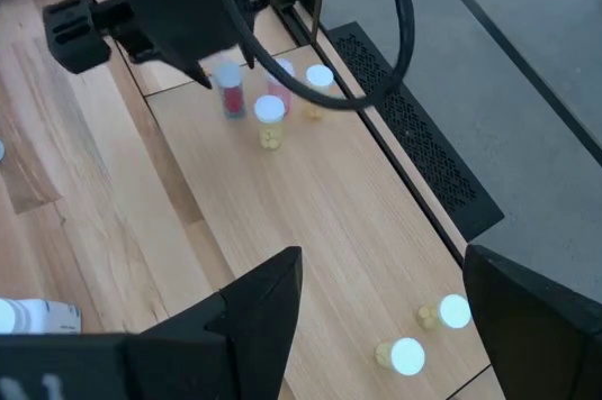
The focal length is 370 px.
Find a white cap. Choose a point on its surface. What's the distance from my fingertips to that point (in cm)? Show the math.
Where the fingertips would meet: at (388, 262), depth: about 10.9 cm
White cap: at (270, 109), depth: about 32.9 cm
Ahead = object depth - fingertip depth = 32.9 - 10.9 = 22.0 cm
Right of the fingertips: about -8.5 cm
Down from the fingertips: about -10.0 cm
Total distance = sqrt(ahead^2 + right^2 + down^2) = sqrt(22.0^2 + (-8.5)^2 + (-10.0)^2) = 25.6 cm
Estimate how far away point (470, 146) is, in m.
1.505
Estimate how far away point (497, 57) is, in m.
1.729
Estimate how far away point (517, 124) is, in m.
1.595
